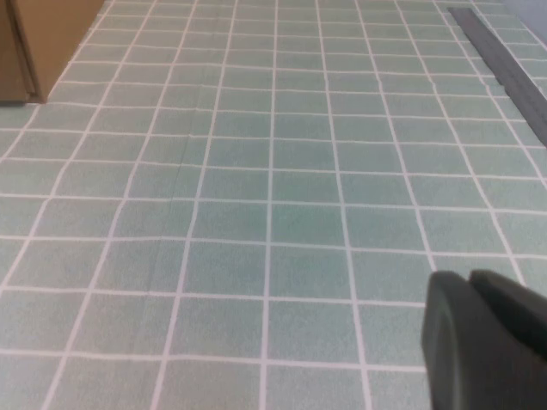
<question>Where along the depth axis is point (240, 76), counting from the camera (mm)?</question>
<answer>494 mm</answer>
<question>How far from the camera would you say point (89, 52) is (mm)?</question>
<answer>528 mm</answer>
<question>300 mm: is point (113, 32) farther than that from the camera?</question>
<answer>yes</answer>
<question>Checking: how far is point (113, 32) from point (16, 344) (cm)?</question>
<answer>40.4 cm</answer>
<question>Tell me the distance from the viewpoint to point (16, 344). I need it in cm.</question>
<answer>26.1 cm</answer>
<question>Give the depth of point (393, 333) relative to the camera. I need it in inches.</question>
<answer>10.7 in</answer>
